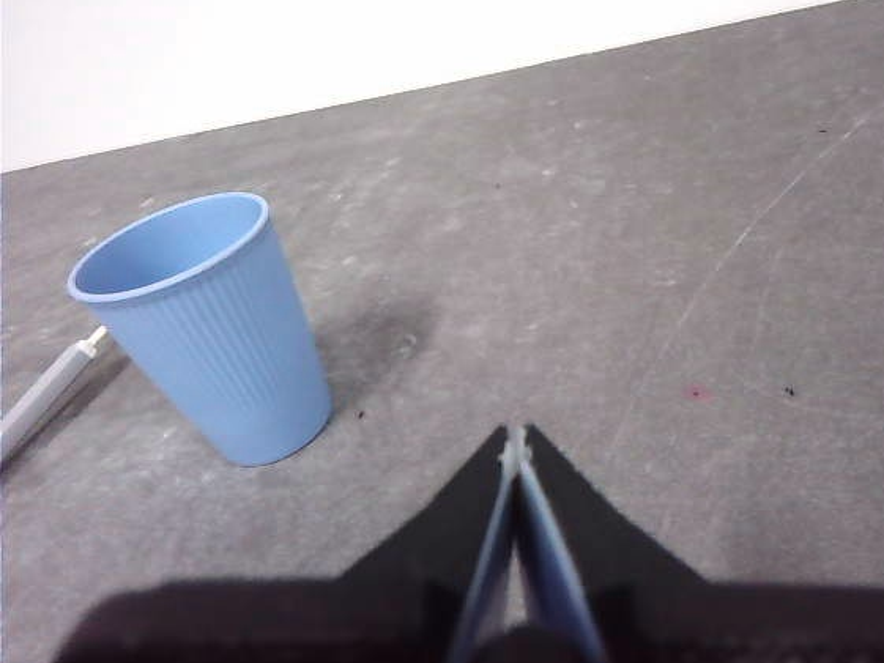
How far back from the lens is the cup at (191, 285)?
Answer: Maybe 25.2 cm.
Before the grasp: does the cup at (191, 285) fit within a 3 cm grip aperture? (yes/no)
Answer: no
